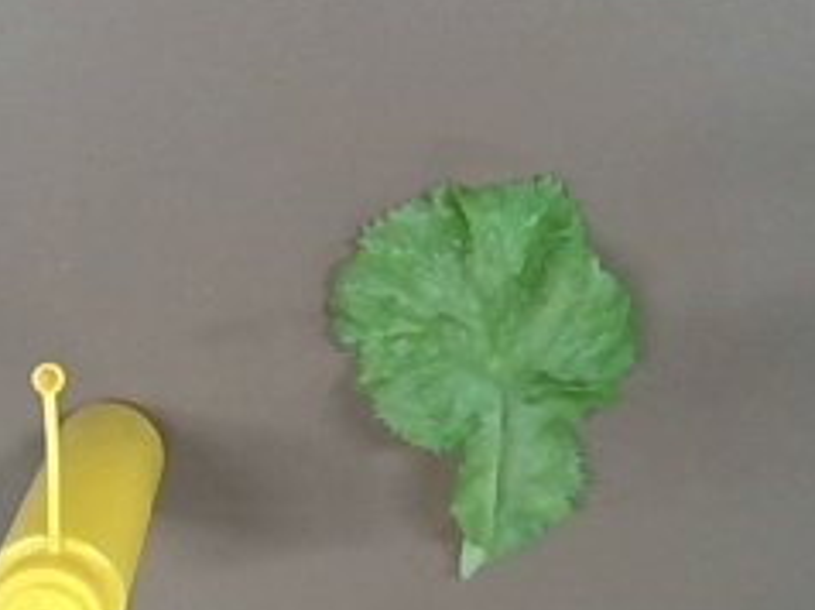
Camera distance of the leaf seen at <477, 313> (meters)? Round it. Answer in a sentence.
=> The distance between the lens and the leaf seen at <477, 313> is 0.54 m.
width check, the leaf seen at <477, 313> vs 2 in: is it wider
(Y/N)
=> Y.
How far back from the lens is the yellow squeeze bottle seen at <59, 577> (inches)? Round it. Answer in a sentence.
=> From where the picture was taken, the yellow squeeze bottle seen at <59, 577> is about 11 in away.
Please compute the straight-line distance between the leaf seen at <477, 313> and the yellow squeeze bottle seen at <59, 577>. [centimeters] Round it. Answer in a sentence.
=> Measured point to point, the leaf seen at <477, 313> and the yellow squeeze bottle seen at <59, 577> are 29 cm apart.
